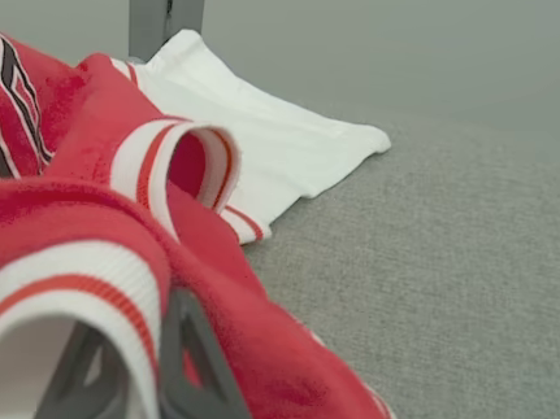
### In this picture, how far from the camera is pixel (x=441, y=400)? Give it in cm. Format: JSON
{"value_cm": 20.1}

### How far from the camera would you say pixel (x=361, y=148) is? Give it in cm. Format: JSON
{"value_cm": 31.6}

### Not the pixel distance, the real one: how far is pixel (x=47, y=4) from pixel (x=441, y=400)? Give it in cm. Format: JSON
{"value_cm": 58.0}

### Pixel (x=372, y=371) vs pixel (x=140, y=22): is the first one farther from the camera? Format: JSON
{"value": false}

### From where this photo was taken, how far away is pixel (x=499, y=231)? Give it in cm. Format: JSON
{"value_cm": 28.1}

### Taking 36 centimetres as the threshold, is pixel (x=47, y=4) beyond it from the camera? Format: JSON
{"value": true}

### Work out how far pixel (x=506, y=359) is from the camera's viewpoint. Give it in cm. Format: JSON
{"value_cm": 22.1}

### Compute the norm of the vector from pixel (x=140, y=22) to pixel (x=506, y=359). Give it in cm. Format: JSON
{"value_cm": 52.7}

